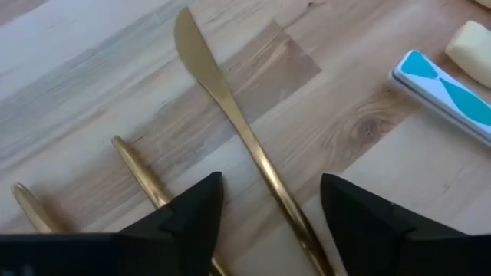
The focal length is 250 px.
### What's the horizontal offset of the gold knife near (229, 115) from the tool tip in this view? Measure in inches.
Left: 0.7 inches

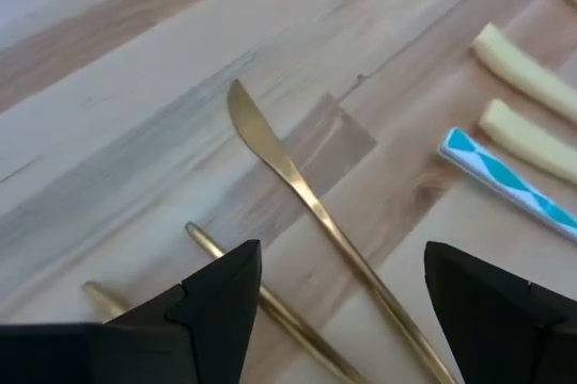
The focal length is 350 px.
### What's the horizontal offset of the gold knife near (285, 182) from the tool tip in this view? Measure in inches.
Left: 0.9 inches

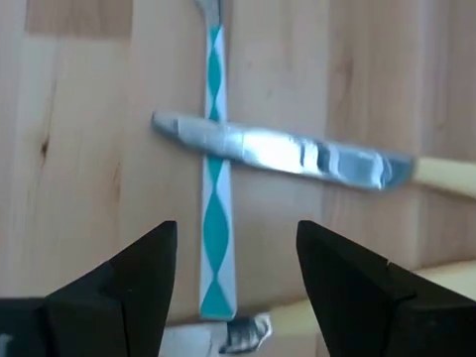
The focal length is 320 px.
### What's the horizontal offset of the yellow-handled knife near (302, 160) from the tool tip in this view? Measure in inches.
Right: 1.2 inches

